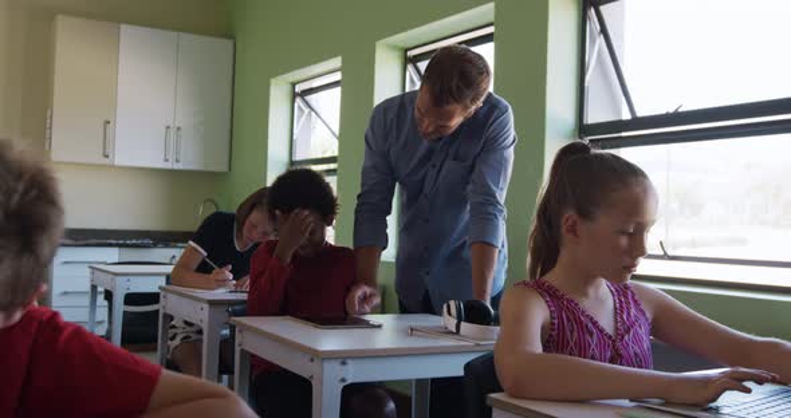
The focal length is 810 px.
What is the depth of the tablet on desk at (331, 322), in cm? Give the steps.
Opposite edges: (291, 316), (382, 325)
Actual span ~ 24.1 cm
Span in pixels = sqrt((382 - 291)**2 + (325 - 316)**2) = 91 px
Depth = focal length * actual span / span in pixels = 810 * 24.1 / 91 = 214.5 cm
